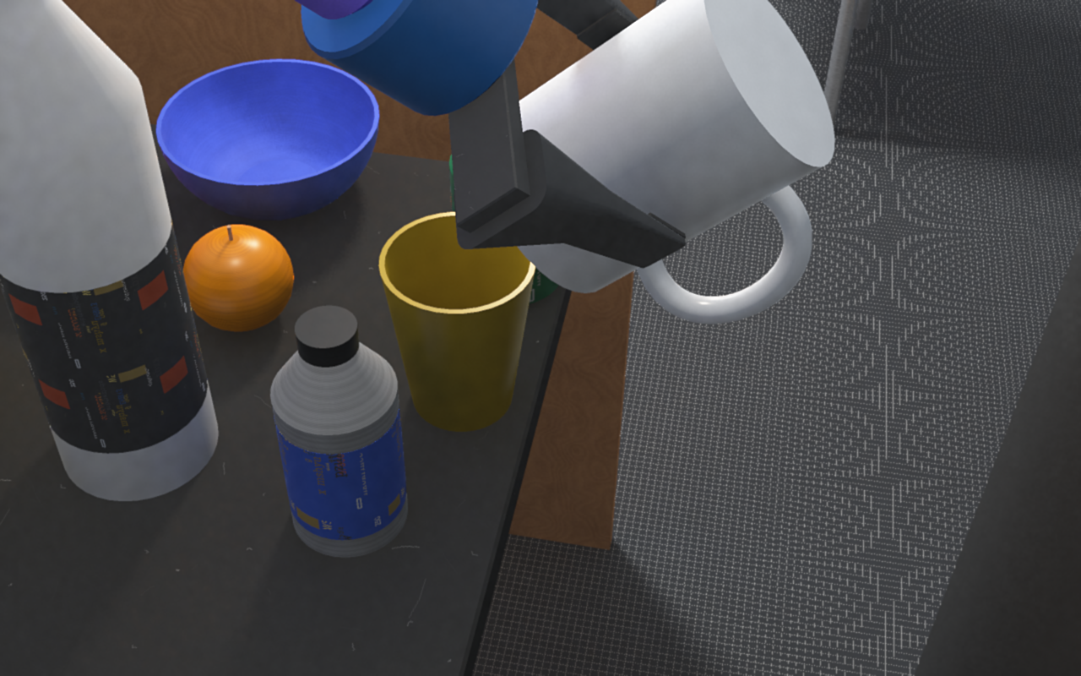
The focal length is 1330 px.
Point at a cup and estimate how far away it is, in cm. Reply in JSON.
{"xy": [456, 343], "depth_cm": 71.8}
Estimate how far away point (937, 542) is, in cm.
170.4
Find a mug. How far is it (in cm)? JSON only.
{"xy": [691, 140], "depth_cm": 41.2}
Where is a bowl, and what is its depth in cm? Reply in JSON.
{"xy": [269, 137], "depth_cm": 97.3}
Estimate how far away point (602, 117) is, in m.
0.42
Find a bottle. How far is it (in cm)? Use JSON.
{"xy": [339, 438], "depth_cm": 65.0}
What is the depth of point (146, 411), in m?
0.70
